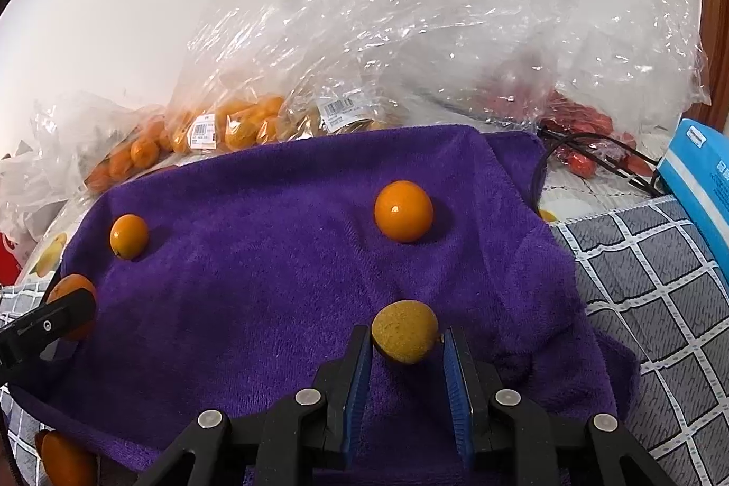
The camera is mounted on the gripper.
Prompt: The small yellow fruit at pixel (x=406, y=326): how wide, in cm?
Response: ~2.3 cm

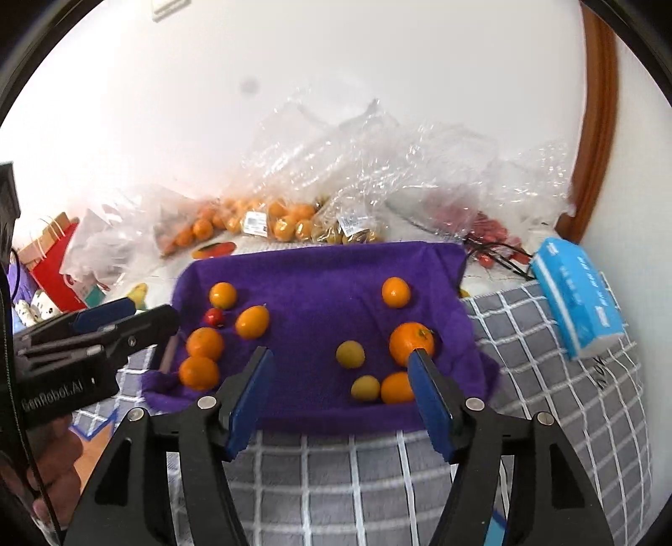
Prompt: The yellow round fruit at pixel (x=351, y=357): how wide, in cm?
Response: ~2.8 cm

